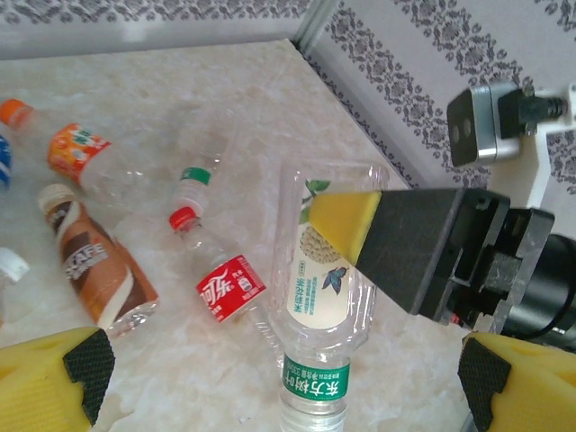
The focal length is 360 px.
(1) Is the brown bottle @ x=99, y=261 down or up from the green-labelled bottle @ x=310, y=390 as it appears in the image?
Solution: up
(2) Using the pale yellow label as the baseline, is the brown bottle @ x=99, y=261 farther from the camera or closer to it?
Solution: farther
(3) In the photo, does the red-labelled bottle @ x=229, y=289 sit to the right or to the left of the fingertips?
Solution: left
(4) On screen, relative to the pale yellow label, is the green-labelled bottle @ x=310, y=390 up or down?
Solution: down
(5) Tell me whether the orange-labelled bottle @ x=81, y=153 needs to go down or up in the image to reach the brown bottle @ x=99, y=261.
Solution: down
